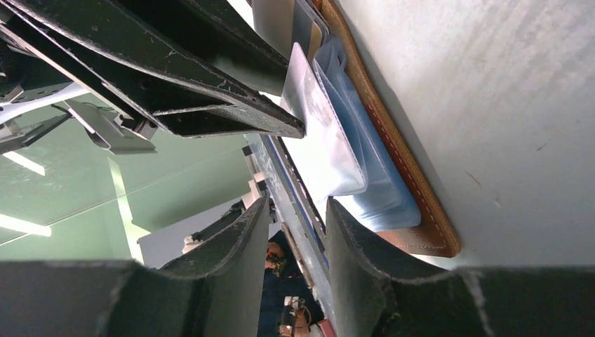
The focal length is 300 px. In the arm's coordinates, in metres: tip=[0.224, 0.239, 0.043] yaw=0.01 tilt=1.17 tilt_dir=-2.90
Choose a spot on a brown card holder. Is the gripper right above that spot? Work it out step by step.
Brown card holder: at (430, 239)
Where the gripper would land: (330, 189)
Gap right in the picture ≈ 0.043 m
Gap up in the picture ≈ 0.037 m, after correcting for the viewing angle (in raw pixels, the point is below the landing spot)
Picture right, in the arm's axes = (cos(yaw), sin(yaw)) = (cos(0.01), sin(0.01)) = (1.000, 0.010)
Picture up, in the arm's axes = (-sin(yaw), cos(yaw)) = (-0.010, 1.000)
Move = gap right · picture right + gap up · picture up = 0.043 · (1.000, 0.010) + 0.037 · (-0.010, 1.000) = (0.043, 0.037) m
Target = tip + move = (0.224, 0.239) + (0.043, 0.037) = (0.267, 0.276) m
Length of the move = √(0.043² + 0.037²) = 0.057 m
Lined up (within 0.02 m)? 0.057 ≥ 0.02, so no
